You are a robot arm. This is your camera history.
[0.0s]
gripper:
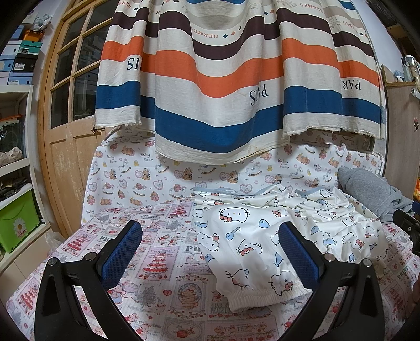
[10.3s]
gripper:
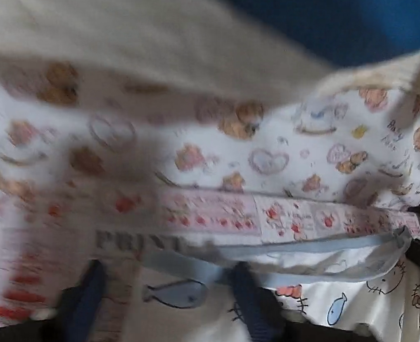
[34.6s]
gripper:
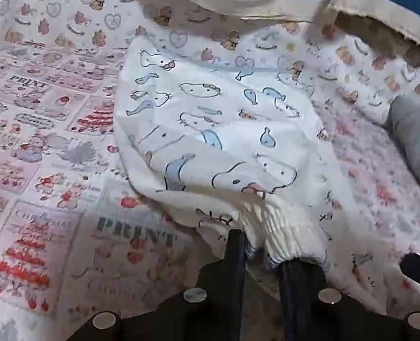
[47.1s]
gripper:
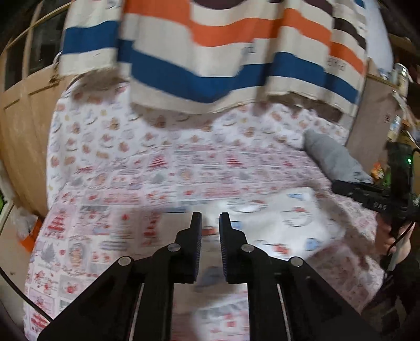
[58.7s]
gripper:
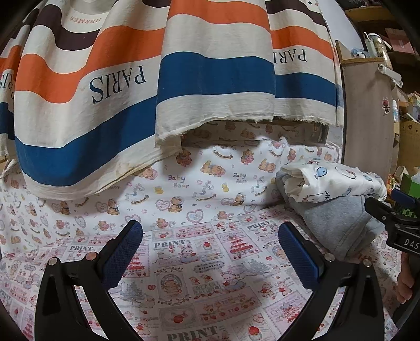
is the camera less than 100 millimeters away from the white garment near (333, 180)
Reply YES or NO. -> NO.
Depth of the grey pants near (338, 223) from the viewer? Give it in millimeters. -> About 193 millimeters.
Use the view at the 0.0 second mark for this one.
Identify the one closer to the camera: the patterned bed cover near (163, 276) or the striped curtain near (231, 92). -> The patterned bed cover.
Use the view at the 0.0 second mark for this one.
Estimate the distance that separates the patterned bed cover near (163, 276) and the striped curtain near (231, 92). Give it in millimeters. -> About 363 millimeters.
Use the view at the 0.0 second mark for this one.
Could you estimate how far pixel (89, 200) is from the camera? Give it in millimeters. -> About 422 millimeters.
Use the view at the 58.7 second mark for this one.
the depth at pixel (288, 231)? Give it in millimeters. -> About 91 millimeters.
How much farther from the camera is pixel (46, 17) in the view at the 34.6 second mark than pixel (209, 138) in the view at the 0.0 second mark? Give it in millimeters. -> 119 millimeters.
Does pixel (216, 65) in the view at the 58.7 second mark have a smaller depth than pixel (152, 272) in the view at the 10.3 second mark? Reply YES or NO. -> NO.
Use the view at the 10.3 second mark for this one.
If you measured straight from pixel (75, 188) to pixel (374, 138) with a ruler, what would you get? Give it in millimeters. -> About 246 millimeters.
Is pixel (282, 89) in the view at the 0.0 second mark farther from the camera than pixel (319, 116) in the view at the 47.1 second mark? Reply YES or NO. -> NO.
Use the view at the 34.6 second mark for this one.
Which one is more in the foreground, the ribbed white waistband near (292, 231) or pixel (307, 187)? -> The ribbed white waistband near (292, 231).
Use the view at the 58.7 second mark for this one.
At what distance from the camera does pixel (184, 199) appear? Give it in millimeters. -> About 311 millimeters.
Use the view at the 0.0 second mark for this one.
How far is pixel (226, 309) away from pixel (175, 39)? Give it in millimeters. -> About 478 millimeters.
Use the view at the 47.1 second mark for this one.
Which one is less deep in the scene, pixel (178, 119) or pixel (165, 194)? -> Pixel (165, 194).
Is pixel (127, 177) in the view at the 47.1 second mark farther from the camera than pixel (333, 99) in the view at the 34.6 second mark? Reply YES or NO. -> NO.
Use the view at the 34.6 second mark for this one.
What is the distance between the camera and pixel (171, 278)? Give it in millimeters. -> About 167 millimeters.
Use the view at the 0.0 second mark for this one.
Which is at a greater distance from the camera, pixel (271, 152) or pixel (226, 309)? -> Pixel (271, 152).
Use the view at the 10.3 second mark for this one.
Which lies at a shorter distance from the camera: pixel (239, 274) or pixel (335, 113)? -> Pixel (239, 274).
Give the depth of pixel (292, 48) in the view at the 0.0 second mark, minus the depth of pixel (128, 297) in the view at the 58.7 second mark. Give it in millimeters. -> 123 millimeters.
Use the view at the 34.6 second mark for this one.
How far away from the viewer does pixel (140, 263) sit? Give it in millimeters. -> About 168 millimeters.
